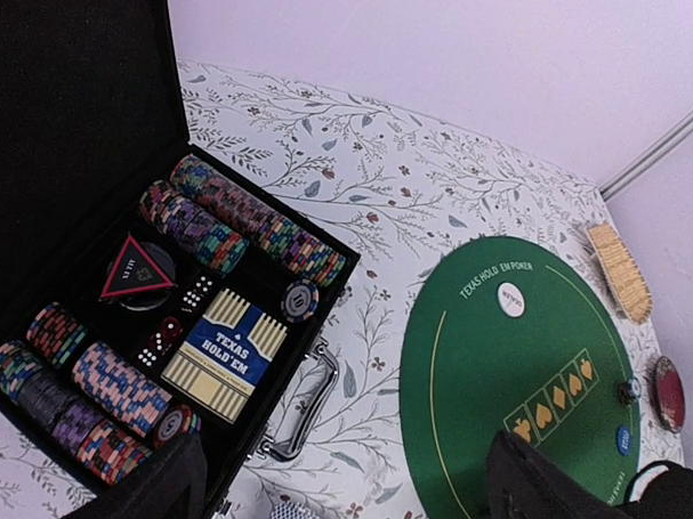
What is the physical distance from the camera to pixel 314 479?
0.943 ft

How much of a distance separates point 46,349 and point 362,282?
29.8 centimetres

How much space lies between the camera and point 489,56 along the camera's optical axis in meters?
0.503

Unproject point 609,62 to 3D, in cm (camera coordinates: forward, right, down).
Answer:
(50.1, 44.8, -33.6)

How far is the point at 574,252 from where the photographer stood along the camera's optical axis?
0.607 m

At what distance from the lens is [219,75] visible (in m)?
0.462

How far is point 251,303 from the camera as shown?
33.0cm

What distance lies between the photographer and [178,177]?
1.066 ft

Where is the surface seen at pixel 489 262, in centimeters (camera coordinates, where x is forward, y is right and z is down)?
(49.1, 18.8, 0.5)

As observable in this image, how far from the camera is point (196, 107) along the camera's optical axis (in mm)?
421

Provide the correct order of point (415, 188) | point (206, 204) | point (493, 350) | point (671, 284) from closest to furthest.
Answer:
point (206, 204), point (493, 350), point (415, 188), point (671, 284)

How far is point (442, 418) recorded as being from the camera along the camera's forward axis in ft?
1.178

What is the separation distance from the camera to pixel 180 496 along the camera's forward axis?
7.9 cm

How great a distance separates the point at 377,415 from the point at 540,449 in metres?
0.223

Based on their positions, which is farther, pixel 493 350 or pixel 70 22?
pixel 493 350

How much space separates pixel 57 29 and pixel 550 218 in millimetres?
715

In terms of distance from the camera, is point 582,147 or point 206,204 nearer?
point 206,204

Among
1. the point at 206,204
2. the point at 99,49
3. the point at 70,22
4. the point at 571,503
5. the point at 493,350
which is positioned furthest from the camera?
the point at 493,350

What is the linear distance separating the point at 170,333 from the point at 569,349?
1.648 feet

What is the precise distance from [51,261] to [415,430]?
0.350 meters

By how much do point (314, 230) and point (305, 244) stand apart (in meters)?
0.029

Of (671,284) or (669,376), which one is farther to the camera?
(671,284)

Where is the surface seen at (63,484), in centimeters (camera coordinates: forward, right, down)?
(20.5, -21.3, 16.9)
